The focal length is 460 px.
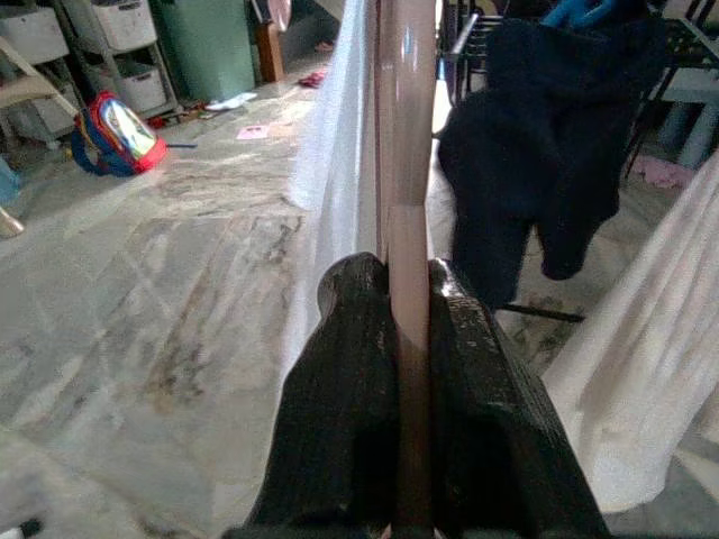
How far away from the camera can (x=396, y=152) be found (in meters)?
0.081

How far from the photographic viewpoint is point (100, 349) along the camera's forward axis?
1049 mm

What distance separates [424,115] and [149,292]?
1248 millimetres

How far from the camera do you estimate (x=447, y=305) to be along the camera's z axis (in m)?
0.071

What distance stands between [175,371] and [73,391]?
21.4 cm

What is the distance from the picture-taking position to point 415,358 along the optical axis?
0.228ft

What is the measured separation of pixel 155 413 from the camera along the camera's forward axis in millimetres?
913

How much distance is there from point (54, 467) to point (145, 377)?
0.217m

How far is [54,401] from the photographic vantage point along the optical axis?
950 mm

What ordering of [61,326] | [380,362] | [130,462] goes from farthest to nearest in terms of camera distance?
1. [61,326]
2. [130,462]
3. [380,362]

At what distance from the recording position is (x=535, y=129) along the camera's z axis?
1.302ft

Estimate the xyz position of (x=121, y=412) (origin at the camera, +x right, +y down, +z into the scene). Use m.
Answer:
(-0.482, 0.300, 0.920)

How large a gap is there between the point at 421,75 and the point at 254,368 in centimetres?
97.1

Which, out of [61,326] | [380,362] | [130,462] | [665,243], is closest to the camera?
[380,362]

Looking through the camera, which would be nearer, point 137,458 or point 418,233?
point 418,233

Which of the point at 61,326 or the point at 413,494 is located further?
the point at 61,326

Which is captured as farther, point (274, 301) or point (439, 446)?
point (274, 301)

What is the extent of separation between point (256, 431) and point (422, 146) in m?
0.890

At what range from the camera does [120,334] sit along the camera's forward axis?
1085 mm

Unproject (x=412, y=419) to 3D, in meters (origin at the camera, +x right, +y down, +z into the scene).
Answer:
(0.008, 0.023, 0.066)

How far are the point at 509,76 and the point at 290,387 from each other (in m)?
0.387

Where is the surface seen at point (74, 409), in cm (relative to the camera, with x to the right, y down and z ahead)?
(-58.6, 29.7, 93.3)

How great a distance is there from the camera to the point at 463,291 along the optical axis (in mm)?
75
